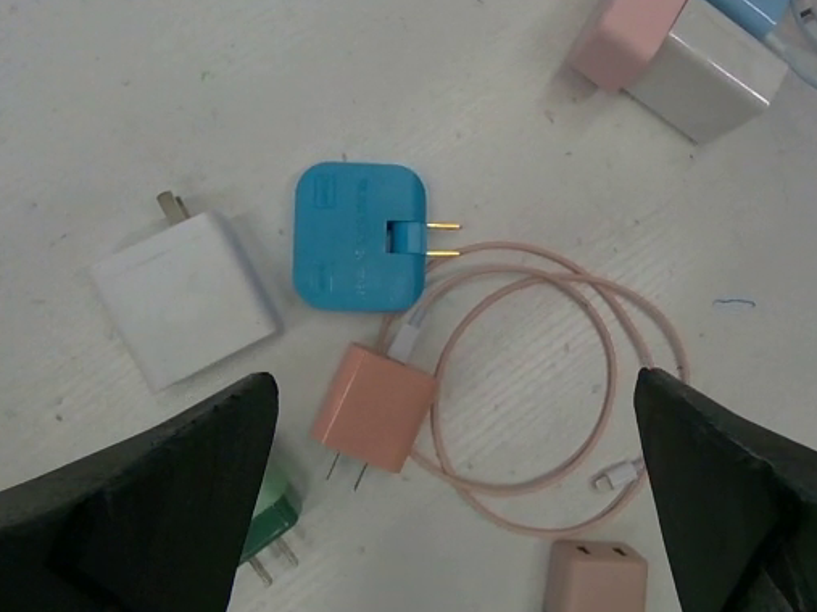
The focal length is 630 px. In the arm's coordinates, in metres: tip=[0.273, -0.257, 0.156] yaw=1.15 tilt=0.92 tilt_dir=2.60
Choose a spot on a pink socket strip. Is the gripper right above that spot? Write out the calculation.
Pink socket strip: at (616, 50)
Going straight down, the gripper lands at: (417, 348)
Offset right in the image ~ 0.078 m
Offset up in the image ~ 0.127 m
Image right, in the arm's axes = (cos(yaw), sin(yaw)) = (cos(1.15), sin(1.15)) = (0.408, 0.913)
Image up, in the arm's axes = (-sin(yaw), cos(yaw)) = (-0.913, 0.408)
Move = offset right * image right + offset up * image up = 0.078 * (0.408, 0.913) + 0.127 * (-0.913, 0.408) = (-0.084, 0.123) m
New position = tip + move = (0.273, -0.257) + (-0.084, 0.123) = (0.189, -0.134) m
Distance to move = sqrt((-0.084)**2 + 0.123**2) = 0.149 m
Lined up (within 0.02 m)? 0.149 >= 0.02, so no
